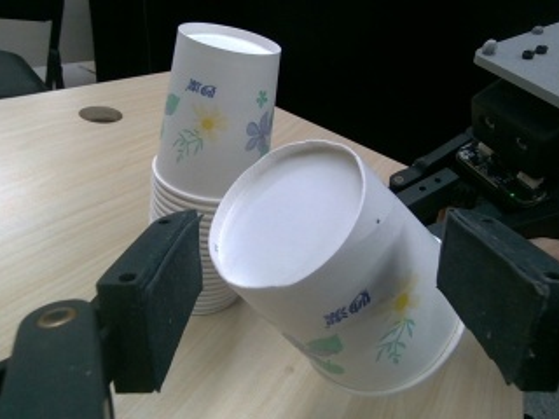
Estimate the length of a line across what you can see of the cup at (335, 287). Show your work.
Real span ≈ 5.8 cm
Edge pixels: (286, 337), (410, 214)
Apparent span = √((410 - 286)² + (337 - 214)²) = 175 px
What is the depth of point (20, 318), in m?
0.236
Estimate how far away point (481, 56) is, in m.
0.161
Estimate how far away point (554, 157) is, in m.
0.161
